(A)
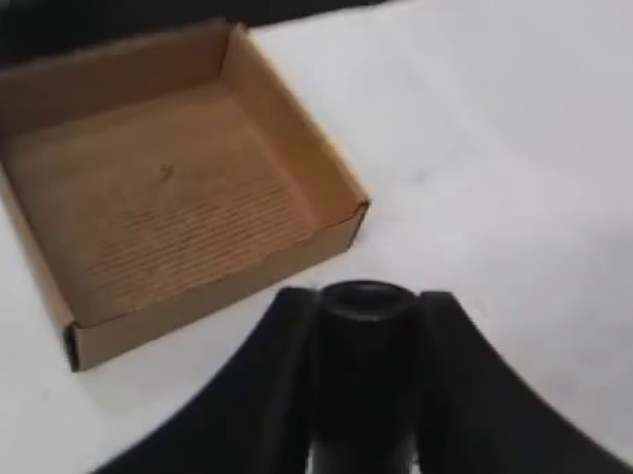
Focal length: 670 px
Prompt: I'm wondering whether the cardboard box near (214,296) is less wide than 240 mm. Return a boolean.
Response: true

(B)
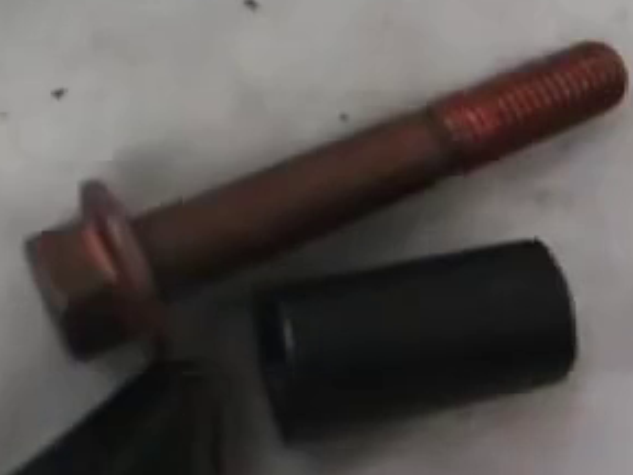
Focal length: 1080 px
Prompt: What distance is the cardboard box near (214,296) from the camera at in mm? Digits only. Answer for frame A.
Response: 328

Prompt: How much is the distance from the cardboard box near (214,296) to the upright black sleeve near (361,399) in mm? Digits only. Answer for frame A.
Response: 234

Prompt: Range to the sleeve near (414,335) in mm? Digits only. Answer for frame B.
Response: 121

